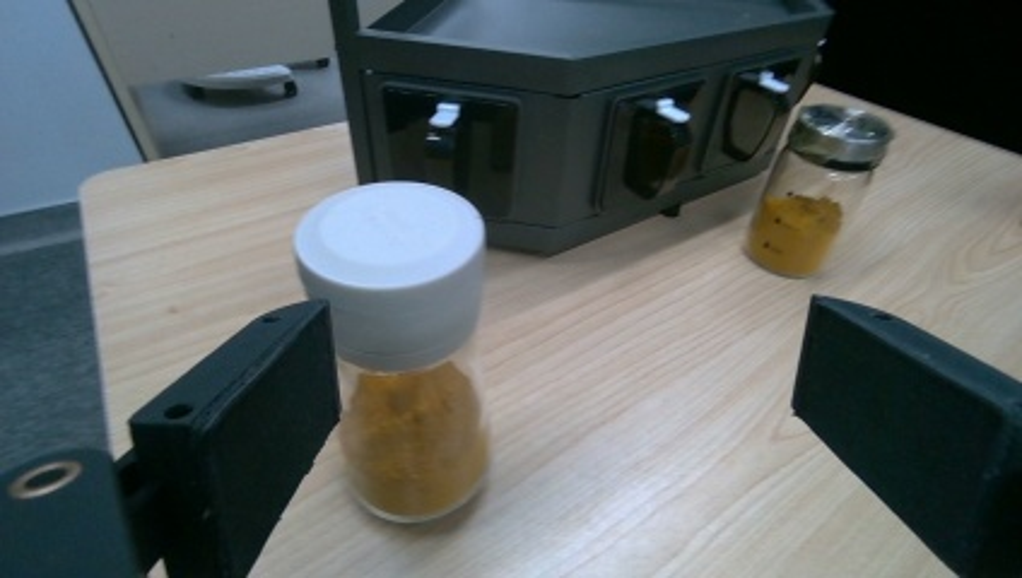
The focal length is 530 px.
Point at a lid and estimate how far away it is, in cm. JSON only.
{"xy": [391, 237], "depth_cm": 16.3}
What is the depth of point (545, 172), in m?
0.335
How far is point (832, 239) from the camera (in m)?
0.372
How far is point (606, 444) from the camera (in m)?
0.270
